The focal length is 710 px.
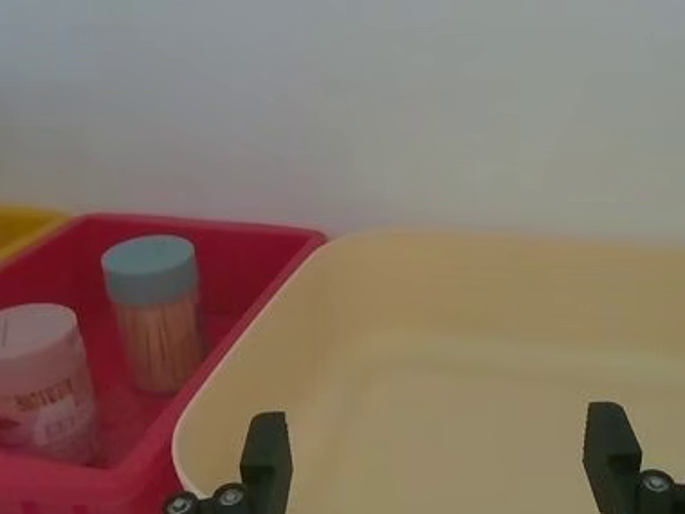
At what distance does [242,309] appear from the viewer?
0.491 meters

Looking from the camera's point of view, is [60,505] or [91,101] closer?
[60,505]

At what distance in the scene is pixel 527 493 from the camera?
0.328m

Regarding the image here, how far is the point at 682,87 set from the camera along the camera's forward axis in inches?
14.27

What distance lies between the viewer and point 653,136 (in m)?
0.378

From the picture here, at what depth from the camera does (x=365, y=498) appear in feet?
1.106

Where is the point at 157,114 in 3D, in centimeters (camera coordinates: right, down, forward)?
(-12.4, -9.6, 49.5)

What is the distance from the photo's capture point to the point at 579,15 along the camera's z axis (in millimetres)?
367

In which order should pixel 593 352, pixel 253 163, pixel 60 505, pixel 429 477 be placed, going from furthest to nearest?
pixel 253 163, pixel 593 352, pixel 429 477, pixel 60 505

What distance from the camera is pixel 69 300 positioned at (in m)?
0.482

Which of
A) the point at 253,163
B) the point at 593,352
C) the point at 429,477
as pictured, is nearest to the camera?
the point at 429,477

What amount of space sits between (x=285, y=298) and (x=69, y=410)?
11.3 centimetres

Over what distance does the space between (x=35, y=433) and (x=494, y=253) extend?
0.263 meters

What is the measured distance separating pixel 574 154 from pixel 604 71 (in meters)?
0.049

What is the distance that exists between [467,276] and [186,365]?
175mm

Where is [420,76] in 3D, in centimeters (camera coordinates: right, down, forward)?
(4.6, -10.5, 41.4)

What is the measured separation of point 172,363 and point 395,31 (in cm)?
22.8

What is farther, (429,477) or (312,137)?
(312,137)

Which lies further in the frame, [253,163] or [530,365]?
[253,163]

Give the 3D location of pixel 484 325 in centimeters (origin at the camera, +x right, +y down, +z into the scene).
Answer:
(9.0, 4.3, 44.2)

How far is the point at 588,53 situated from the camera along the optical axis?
14.69 inches

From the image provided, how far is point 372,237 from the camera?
444 millimetres

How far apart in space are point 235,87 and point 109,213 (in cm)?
15.6
